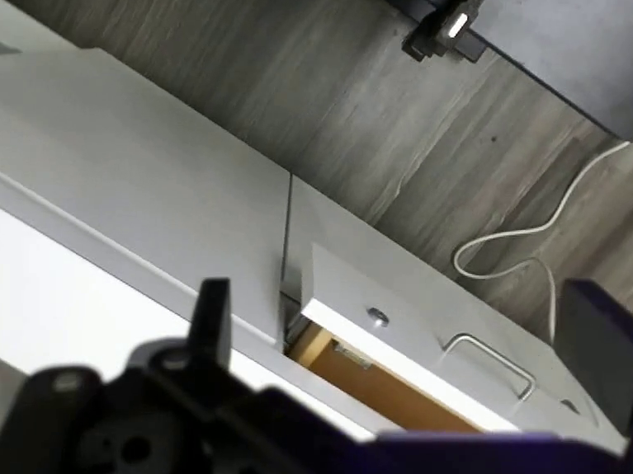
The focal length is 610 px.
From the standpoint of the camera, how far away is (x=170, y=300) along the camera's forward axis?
1.646ft

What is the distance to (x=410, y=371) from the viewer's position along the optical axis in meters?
0.567

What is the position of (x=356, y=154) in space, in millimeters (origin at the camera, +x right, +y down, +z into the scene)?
(86, -180, 1322)

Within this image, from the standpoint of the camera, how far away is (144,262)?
525mm

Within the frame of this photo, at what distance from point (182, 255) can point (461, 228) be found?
3.024 ft

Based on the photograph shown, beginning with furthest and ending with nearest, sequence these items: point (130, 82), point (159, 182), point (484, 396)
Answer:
point (130, 82), point (159, 182), point (484, 396)

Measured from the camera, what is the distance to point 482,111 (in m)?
1.311

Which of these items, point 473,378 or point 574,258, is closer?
point 473,378

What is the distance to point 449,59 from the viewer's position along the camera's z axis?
1275 mm

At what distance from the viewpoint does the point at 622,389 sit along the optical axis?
5.31 inches

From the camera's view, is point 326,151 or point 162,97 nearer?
point 162,97

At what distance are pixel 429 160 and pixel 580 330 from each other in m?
1.211

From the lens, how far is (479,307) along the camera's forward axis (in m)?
1.265

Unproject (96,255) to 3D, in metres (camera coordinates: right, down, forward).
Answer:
(-0.182, 0.016, 0.489)

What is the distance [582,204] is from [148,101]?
97.0cm

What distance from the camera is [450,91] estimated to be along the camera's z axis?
129.3cm

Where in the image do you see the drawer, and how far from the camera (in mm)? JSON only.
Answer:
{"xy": [410, 337], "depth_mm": 609}

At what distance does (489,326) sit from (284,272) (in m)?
0.578
